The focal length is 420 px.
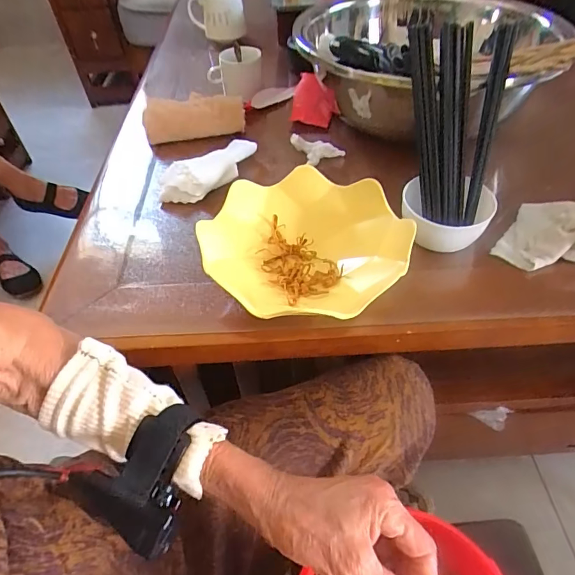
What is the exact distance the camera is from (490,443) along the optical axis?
0.641 metres

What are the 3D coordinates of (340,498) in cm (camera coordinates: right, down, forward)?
(3.3, 12.9, 25.7)

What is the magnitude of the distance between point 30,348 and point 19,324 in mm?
18

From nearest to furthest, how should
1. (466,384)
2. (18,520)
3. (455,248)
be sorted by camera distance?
(18,520) < (455,248) < (466,384)

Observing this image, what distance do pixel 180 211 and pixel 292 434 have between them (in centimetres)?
30.7

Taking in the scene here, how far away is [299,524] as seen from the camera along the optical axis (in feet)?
0.819

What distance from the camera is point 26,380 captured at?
0.933 ft

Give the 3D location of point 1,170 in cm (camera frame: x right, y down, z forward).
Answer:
(-68.9, -28.1, 100.8)

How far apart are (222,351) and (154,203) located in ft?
0.791

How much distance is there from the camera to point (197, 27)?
3.117ft

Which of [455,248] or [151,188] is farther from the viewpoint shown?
[151,188]

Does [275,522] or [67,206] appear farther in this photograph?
[67,206]

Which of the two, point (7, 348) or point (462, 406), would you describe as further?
point (462, 406)

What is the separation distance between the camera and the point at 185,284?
1.457ft

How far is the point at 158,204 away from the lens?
53.2 centimetres

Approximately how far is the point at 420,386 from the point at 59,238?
1447mm

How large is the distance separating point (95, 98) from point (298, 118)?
1762 mm

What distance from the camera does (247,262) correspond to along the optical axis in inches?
16.88

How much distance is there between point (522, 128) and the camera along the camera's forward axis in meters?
0.819

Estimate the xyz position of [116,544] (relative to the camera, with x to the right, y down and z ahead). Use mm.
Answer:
(-119, 180, 292)

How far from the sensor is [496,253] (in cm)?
45.6

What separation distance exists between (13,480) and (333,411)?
24.9cm

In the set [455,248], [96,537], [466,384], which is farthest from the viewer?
[466,384]
